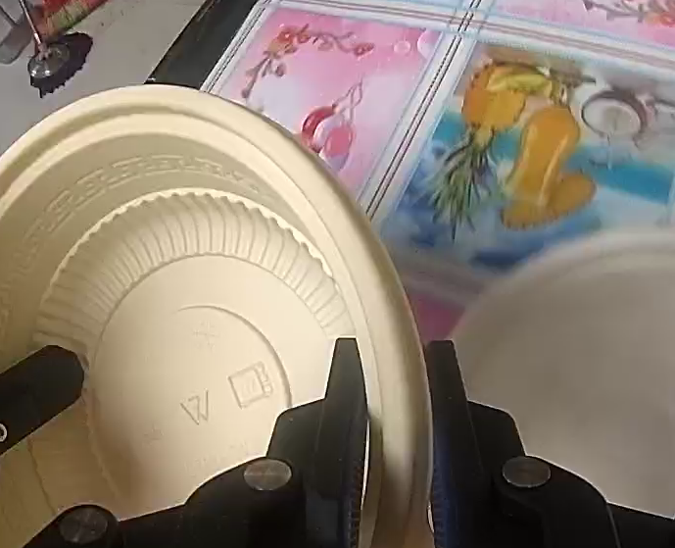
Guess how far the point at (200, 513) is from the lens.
3.0in

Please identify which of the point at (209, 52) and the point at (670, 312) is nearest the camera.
the point at (670, 312)

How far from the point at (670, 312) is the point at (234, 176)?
6.1in

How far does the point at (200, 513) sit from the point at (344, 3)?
13.6in

